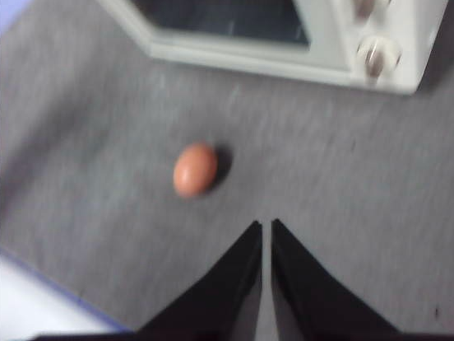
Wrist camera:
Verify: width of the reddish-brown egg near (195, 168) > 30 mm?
yes
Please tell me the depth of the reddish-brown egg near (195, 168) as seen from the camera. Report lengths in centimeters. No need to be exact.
about 38 cm
